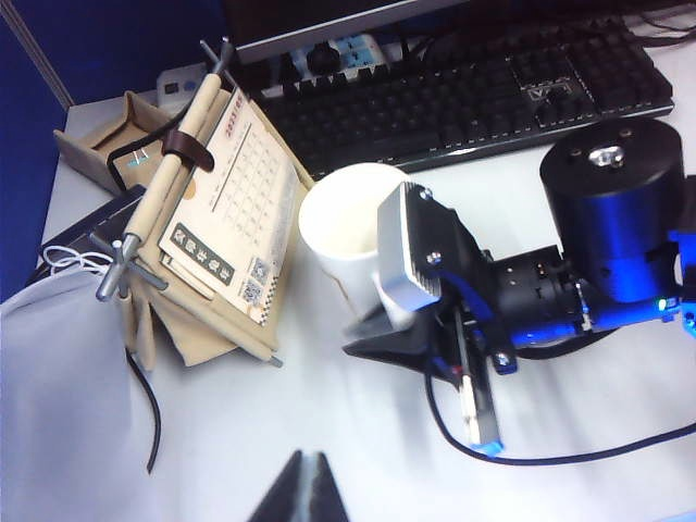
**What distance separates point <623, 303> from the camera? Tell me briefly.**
Point <623, 303> sits 10.7 inches from the camera.

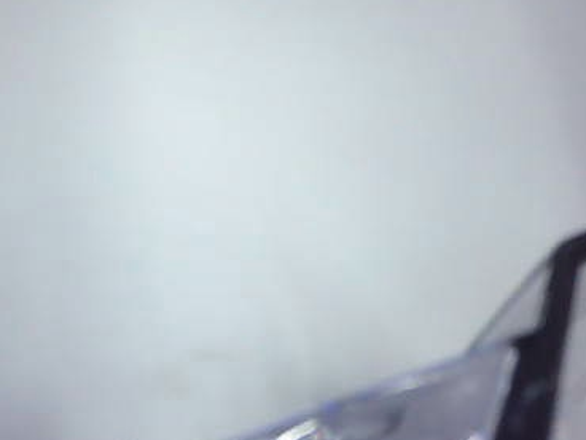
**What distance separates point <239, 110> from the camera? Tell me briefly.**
Point <239, 110> sits 7.9 inches from the camera.

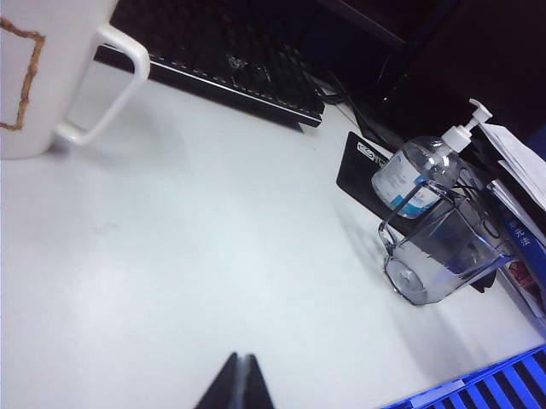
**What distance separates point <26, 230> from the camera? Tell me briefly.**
Point <26, 230> sits 8.9 inches from the camera.

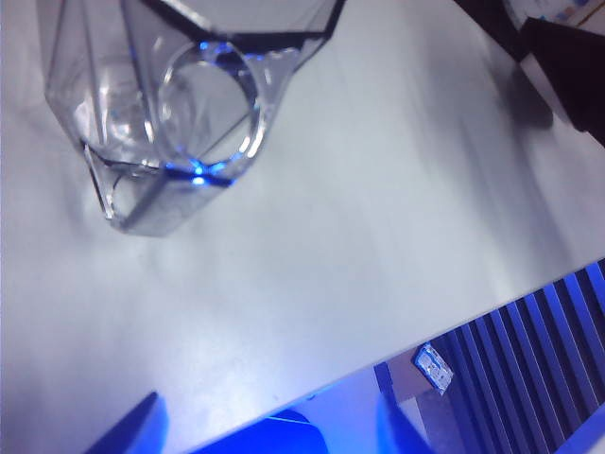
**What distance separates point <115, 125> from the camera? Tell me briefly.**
Point <115, 125> sits 7.3 inches from the camera.

